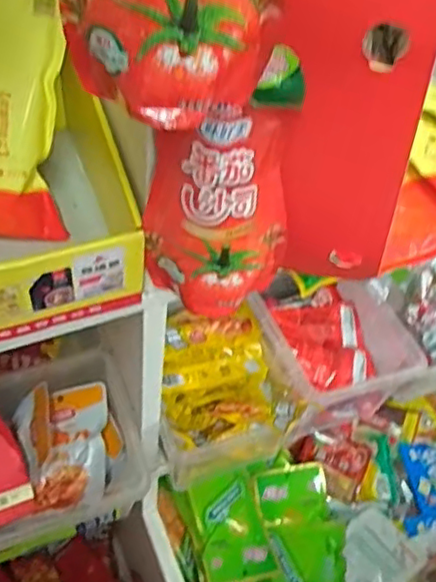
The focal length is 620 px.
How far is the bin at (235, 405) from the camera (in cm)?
68.9
